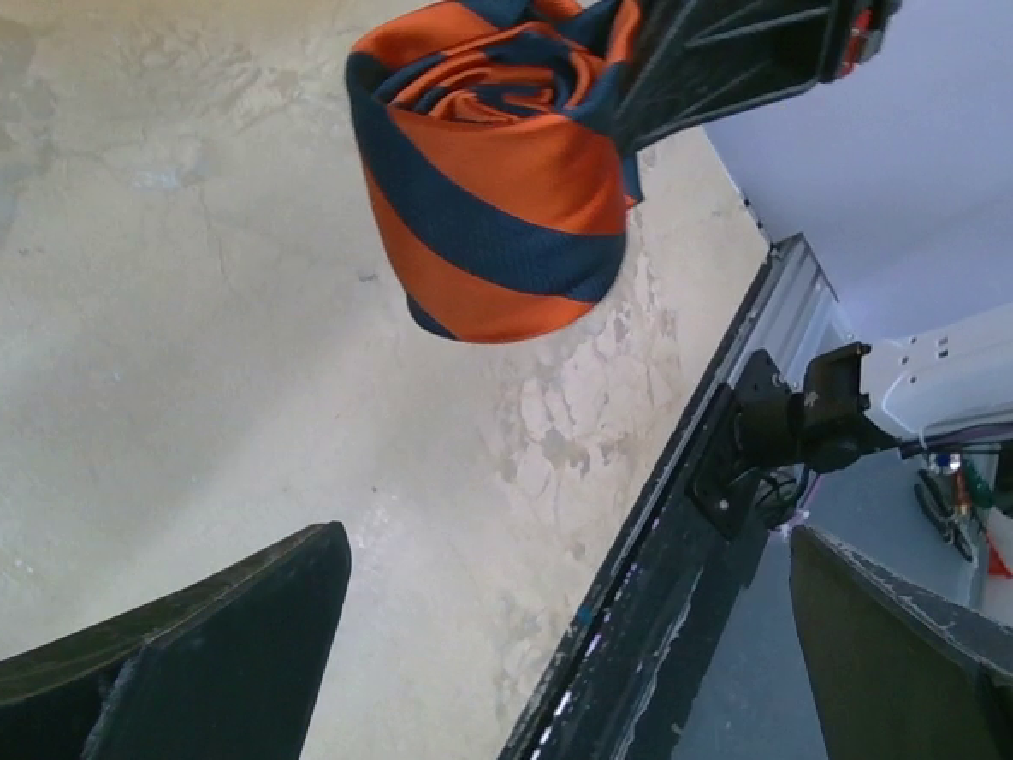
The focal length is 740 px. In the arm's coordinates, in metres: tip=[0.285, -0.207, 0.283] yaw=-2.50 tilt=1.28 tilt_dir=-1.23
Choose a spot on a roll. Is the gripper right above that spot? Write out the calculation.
Roll: at (491, 163)
Going straight down, the gripper lands at: (165, 598)
Error right in the image ≈ -0.023 m (measured in the arm's xy plane; from this camera angle, the point appears right of the landing spot)
Error up in the image ≈ 0.076 m
Image right, in the arm's axes = (cos(yaw), sin(yaw)) = (cos(-2.50), sin(-2.50)) = (-0.801, -0.598)
Image up, in the arm's axes = (-sin(yaw), cos(yaw)) = (0.598, -0.801)
Move = error right × image right + error up × image up = -0.023 × (-0.801, -0.598) + 0.076 × (0.598, -0.801) = (0.064, -0.047) m
Target = tip + move = (0.285, -0.207) + (0.064, -0.047) = (0.349, -0.254) m
Distance to move = √(0.064² + (-0.047)²) = 0.079 m
Lined up (within 0.02 m)? 0.079 ≥ 0.02, so no
